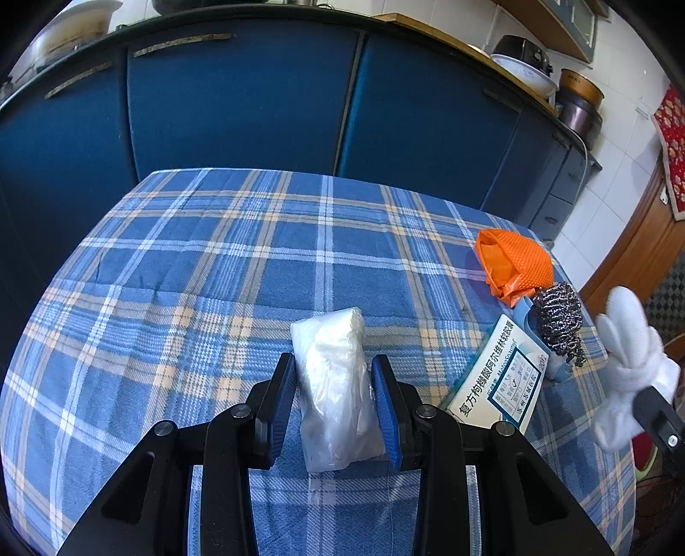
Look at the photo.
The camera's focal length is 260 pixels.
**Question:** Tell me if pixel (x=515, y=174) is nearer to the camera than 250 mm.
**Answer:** No

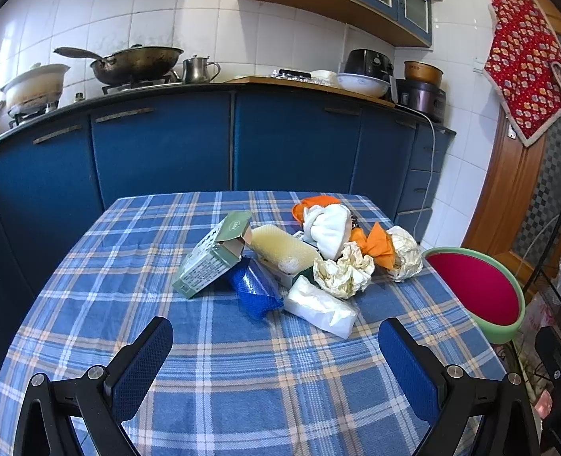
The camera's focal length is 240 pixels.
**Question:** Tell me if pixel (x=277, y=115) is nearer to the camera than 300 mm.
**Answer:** No

